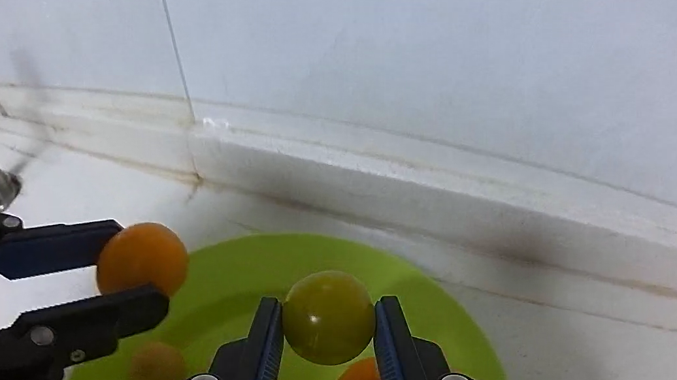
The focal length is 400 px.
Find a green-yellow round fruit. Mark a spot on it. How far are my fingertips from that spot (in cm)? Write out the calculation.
Where the fingertips would meet: pixel (331, 310), depth ≈ 12.9 cm
Green-yellow round fruit: pixel (327, 312), depth ≈ 10.7 cm
Forward = object depth - fingertip depth = 10.7 - 12.9 = -2.2 cm
Right of the fingertips ≈ -0.1 cm
Down from the fingertips ≈ -0.6 cm
Straight-line distance = √(forward² + right² + down²) = √((-2.2)² + (-0.1)² + (-0.6)²) = 2.3 cm
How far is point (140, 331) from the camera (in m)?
0.12
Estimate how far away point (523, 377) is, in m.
0.18
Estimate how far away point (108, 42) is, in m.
0.25
